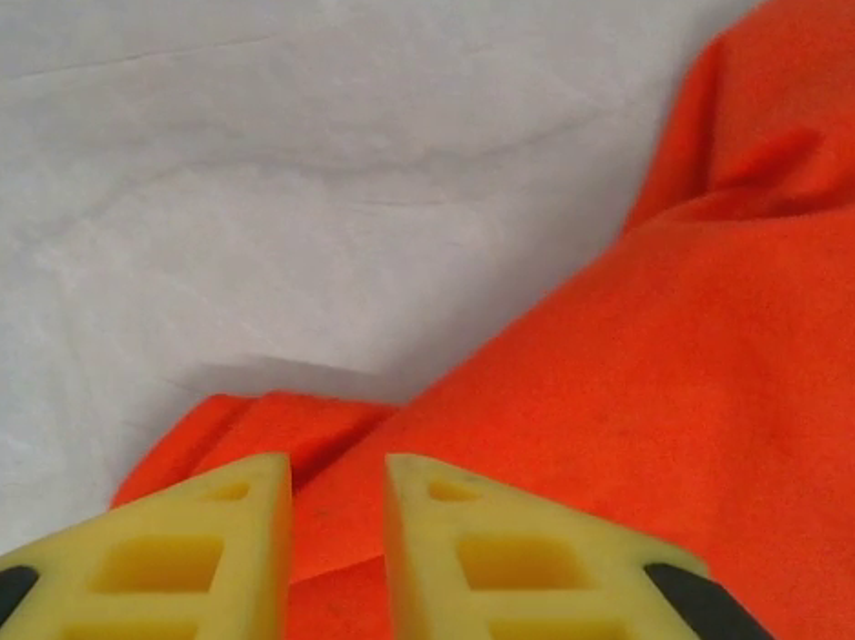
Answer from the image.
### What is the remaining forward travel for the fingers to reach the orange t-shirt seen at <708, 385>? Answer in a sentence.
The gripper's remaining advance to be level with the orange t-shirt seen at <708, 385> is 97 mm.

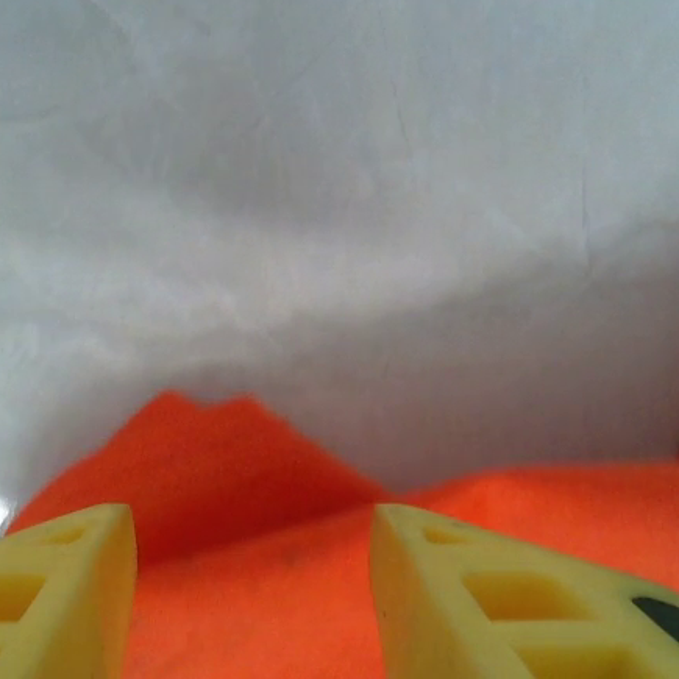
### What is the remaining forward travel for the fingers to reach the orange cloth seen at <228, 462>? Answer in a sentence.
The gripper's remaining advance to be level with the orange cloth seen at <228, 462> is 45 mm.

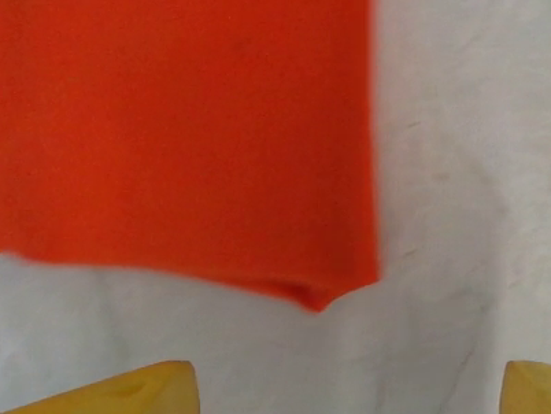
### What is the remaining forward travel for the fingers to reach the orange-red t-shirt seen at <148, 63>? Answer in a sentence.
The gripper's remaining advance to be level with the orange-red t-shirt seen at <148, 63> is 107 mm.

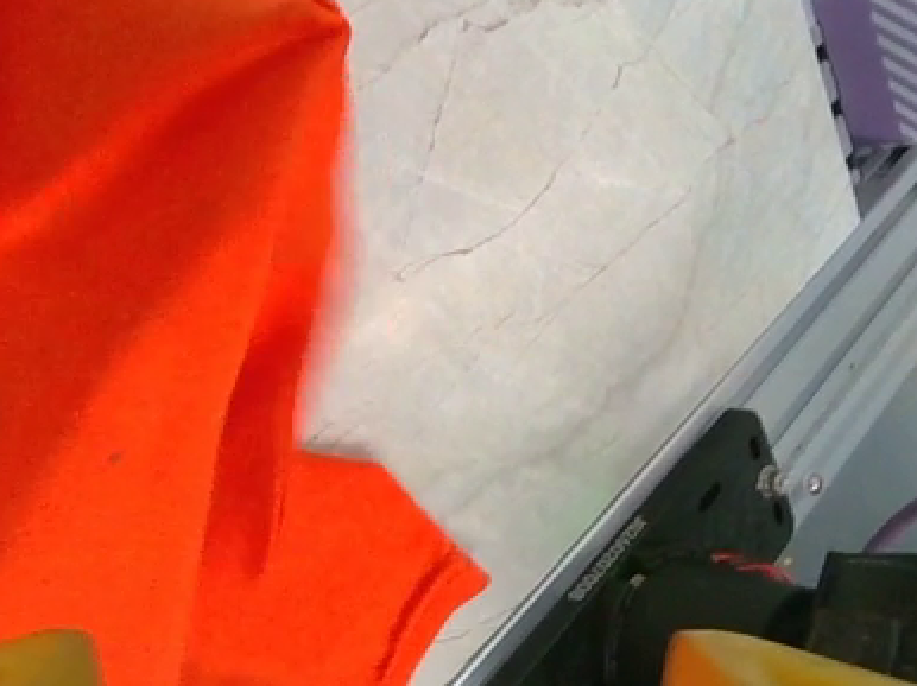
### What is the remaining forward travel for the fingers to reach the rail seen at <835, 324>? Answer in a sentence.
The gripper's remaining advance to be level with the rail seen at <835, 324> is 330 mm.

